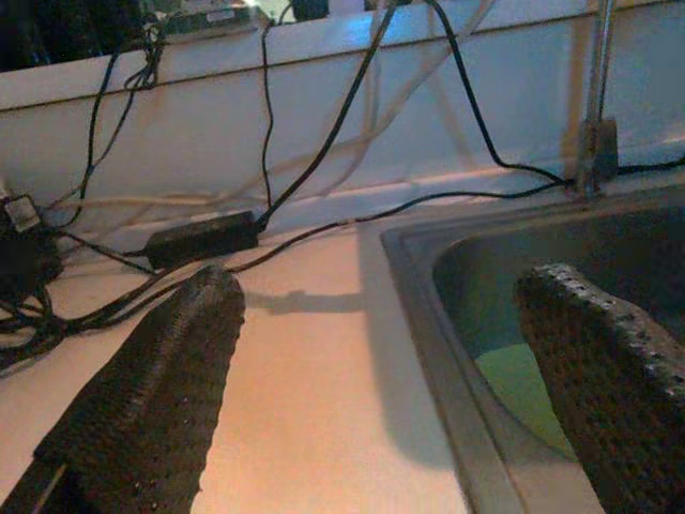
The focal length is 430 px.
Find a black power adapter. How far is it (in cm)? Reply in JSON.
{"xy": [200, 237], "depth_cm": 50.9}
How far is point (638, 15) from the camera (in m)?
0.485
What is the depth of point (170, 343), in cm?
7.0
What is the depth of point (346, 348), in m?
0.323
